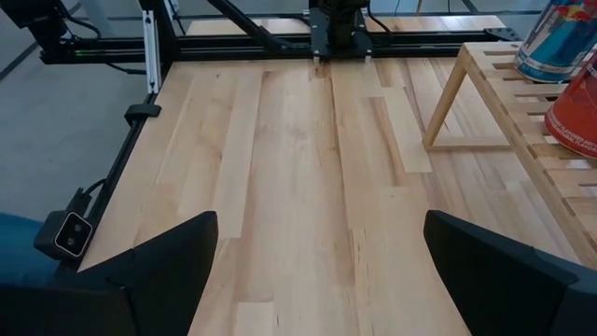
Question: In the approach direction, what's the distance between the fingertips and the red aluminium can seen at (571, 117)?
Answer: 138 mm in the pointing direction.

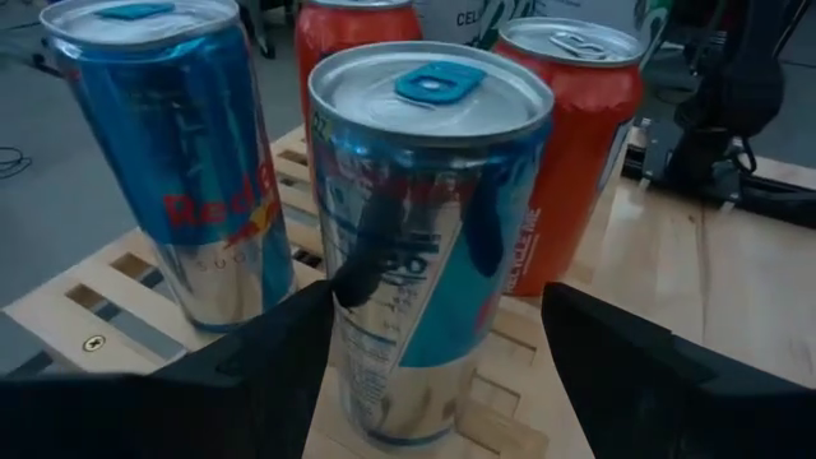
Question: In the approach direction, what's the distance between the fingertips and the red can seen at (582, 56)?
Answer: 59 mm in the pointing direction.

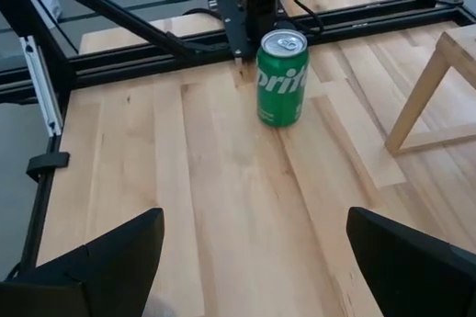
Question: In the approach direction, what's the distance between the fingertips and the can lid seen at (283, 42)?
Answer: 293 mm in the pointing direction.

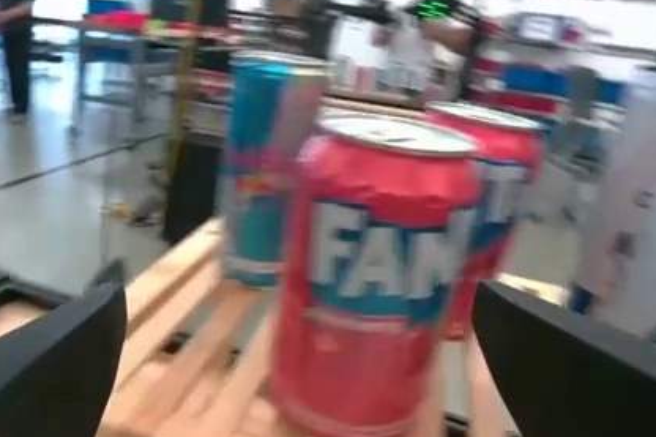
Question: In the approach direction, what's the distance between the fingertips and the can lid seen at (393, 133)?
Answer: 83 mm in the pointing direction.

